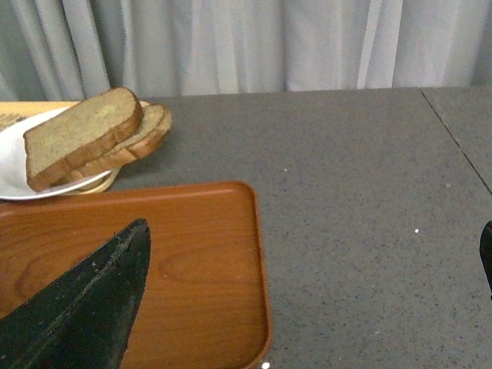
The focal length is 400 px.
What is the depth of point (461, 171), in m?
0.50
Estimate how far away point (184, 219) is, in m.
0.44
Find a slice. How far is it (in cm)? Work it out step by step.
Position in the image: (74, 137)
Edges: (26, 164), (139, 104)
Size in pixels = √((139 - 26)² + (164 - 104)²) = 128 px
True size ≈ 14.5 cm
Depth = focal length · true size / size in pixels = 400 · 14.5 / 128 = 45.3 cm
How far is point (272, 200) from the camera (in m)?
0.47
